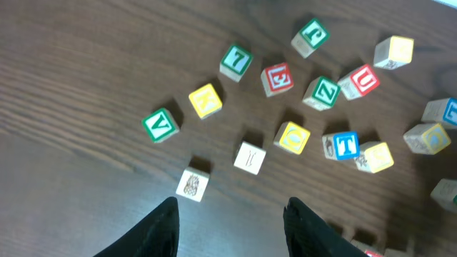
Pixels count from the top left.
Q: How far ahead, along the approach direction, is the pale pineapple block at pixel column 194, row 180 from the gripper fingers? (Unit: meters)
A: Approximately 0.142 m.
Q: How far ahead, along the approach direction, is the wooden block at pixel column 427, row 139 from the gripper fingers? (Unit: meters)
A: Approximately 0.180 m.
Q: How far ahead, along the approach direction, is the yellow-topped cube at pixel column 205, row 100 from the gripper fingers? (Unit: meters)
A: Approximately 0.187 m.
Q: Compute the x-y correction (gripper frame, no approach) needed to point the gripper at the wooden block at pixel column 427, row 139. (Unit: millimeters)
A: Right by 245 mm; down by 66 mm.
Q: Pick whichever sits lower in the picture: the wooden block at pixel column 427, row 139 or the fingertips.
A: The fingertips.
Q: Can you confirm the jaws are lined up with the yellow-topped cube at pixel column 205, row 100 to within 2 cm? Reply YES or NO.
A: NO.
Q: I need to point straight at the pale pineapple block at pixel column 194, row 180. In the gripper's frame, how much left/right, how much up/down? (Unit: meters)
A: Left by 0.040 m; down by 0.099 m.
